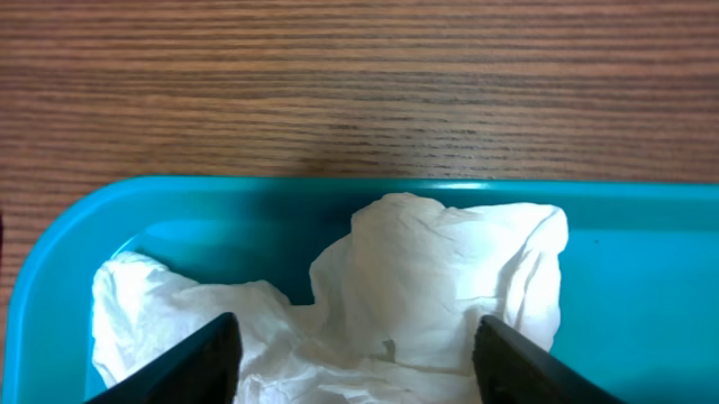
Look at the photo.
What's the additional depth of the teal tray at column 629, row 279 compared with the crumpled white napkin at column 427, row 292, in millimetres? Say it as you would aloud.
Twenty-six millimetres
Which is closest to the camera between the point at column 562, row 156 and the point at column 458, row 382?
The point at column 458, row 382
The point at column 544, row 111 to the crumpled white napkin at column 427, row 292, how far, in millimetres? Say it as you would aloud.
Eighty millimetres
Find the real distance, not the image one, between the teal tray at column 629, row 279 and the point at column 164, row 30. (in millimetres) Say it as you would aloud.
One hundred eighty-nine millimetres
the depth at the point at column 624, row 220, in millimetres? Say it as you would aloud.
One hundred eighteen millimetres
